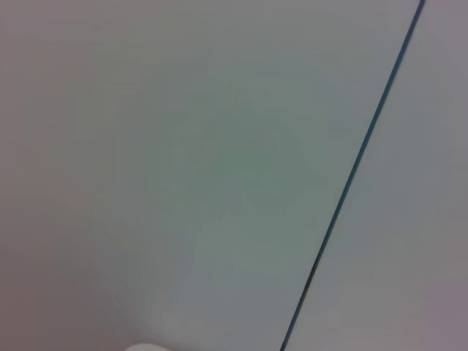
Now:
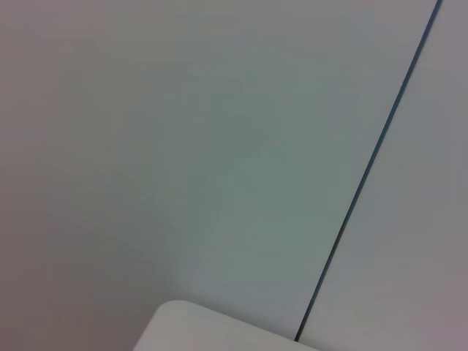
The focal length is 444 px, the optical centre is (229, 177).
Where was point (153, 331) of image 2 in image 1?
out of view
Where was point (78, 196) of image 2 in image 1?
[41, 234]
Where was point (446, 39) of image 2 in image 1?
[413, 80]
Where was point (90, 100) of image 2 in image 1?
[54, 136]
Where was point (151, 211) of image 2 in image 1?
[117, 250]
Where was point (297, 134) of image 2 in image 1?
[266, 173]
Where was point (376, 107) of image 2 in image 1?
[344, 146]
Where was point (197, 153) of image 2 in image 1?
[165, 190]
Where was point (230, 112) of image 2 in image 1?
[198, 149]
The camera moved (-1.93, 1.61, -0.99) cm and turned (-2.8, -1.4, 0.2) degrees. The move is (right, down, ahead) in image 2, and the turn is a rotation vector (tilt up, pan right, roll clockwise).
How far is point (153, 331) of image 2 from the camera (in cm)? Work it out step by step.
Same point in image 1: out of view, so can't triangulate
Estimated depth ≈ 41.2 cm
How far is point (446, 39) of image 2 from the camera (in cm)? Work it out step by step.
Same point in image 1: (413, 80)
Lens distortion: small
Without the rotation = (413, 80) rotated by (2.8, 1.4, -0.2) degrees = (428, 55)
Shift in x = 428 − 446 = -18 px
Pixels from centre = 428 − 229 = 199 px
Depth = (focal length × move right − pixels from centre × move ahead) ÷ shift = (444 × (-1.93) − 199 × (-0.99)) ÷ (-18) = (-856.92 − (-197.01)) ÷ (-18) = -659.91 ÷ (-18) = 36.7 cm
